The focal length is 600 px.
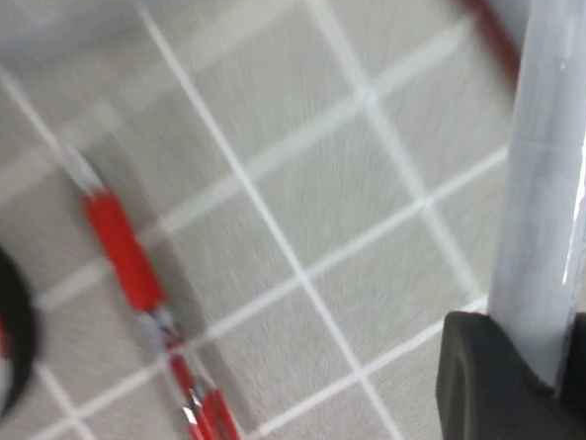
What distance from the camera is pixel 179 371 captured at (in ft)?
0.666

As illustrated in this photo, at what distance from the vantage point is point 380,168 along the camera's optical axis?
19.7 cm

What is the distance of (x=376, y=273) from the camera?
0.666 feet

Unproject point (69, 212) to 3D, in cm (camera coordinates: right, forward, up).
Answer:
(-7.5, 20.2, 0.3)

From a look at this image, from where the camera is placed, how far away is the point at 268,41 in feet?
0.620

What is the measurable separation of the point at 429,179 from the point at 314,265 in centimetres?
4.7

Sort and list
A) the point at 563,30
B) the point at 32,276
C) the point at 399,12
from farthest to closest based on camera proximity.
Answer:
the point at 32,276 > the point at 399,12 > the point at 563,30

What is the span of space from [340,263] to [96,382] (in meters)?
0.096

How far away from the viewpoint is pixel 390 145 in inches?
7.68

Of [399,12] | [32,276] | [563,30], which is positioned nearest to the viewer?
[563,30]

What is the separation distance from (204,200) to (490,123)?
96mm

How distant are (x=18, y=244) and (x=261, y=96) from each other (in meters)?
0.097

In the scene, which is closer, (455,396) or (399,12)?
(455,396)

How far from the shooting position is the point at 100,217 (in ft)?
0.634

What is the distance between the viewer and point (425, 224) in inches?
7.85

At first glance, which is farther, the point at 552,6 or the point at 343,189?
the point at 343,189

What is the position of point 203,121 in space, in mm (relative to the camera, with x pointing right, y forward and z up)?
(-29, 195, 32)

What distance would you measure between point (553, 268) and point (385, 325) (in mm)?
109

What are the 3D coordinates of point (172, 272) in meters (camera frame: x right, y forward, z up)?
(-0.041, 0.205, -0.018)

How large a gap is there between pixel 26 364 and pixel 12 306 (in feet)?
0.067

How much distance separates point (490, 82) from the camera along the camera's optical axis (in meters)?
0.191

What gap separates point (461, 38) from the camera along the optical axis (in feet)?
0.617

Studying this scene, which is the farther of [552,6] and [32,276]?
[32,276]
